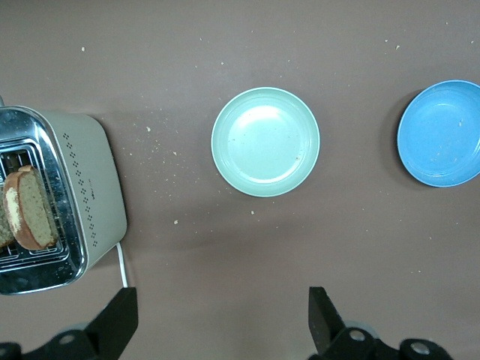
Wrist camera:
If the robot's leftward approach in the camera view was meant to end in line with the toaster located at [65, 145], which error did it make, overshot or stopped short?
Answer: stopped short
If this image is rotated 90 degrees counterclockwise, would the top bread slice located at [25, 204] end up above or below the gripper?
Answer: below
